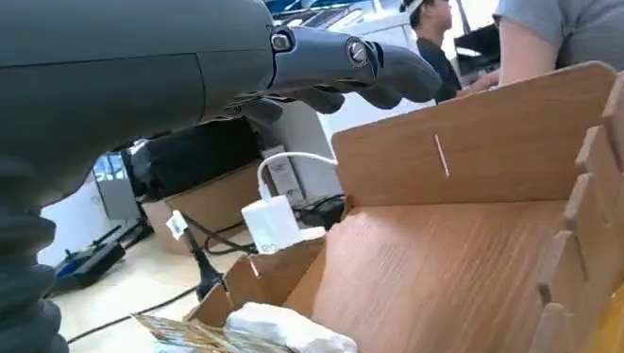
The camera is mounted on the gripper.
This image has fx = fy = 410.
> between the surface at (x=581, y=71) and the surface at (x=249, y=330) which is further from camera
Use a full sentence.
Between the surface at (x=249, y=330) and the surface at (x=581, y=71), the one that lies farther from the camera is the surface at (x=249, y=330).
> between the surface at (x=218, y=322) and the surface at (x=269, y=150) which is further from camera
Use a full sentence.
Between the surface at (x=269, y=150) and the surface at (x=218, y=322), the one that lies farther from the camera is the surface at (x=269, y=150).
> Tell me how far it is between the surface at (x=249, y=330) and the surface at (x=581, y=71). I need it in centimeters. Use a full sentence.
The estimated distance from the surface at (x=581, y=71) to the surface at (x=249, y=330) is 20.9 centimeters.
> How much is the distance from the surface at (x=218, y=322) to the surface at (x=269, y=150)? I need it in centimeters. Use a full sentence.
Measured in 3D, the distance from the surface at (x=218, y=322) to the surface at (x=269, y=150) is 55.6 centimeters.
